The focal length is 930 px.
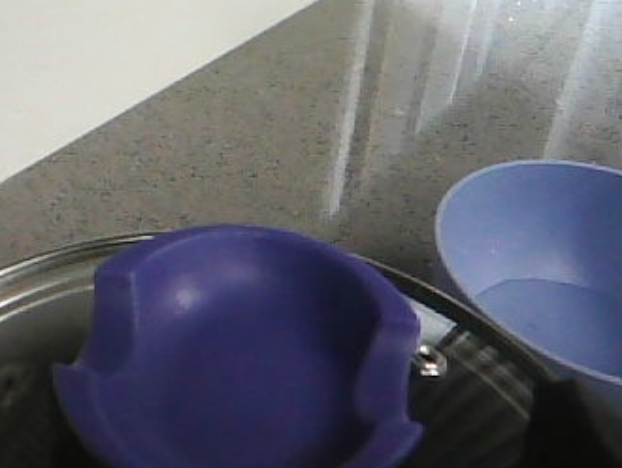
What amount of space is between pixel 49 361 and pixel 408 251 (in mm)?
297

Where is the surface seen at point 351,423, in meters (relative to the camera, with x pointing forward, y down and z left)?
(0.149, 0.030, -0.006)

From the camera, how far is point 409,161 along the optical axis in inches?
21.88

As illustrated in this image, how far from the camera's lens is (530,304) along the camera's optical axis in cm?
44.6

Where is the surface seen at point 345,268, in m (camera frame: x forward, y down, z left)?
(0.171, 0.006, -0.006)

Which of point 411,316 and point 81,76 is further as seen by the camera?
point 81,76

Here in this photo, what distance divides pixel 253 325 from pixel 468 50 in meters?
0.565

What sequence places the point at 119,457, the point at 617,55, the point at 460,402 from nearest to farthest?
1. the point at 119,457
2. the point at 460,402
3. the point at 617,55

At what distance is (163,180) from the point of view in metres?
0.504

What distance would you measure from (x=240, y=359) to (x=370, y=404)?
2.3 centimetres

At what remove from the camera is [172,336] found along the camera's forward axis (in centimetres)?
15.7

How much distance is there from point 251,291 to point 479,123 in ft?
1.513

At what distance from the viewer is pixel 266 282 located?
6.67 inches

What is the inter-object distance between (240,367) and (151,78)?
0.442m

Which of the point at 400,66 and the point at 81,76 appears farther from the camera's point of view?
the point at 400,66

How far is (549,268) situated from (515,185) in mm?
46

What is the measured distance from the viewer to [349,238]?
48.6 cm

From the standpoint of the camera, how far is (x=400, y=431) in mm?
144

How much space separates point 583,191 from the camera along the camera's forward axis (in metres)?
0.450

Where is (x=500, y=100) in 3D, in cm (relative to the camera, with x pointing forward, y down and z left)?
(63.5, -9.1, -13.0)

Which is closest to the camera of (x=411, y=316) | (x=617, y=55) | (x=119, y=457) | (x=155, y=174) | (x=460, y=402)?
(x=119, y=457)

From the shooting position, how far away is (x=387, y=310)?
163mm

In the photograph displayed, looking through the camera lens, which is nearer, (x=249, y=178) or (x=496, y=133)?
(x=249, y=178)
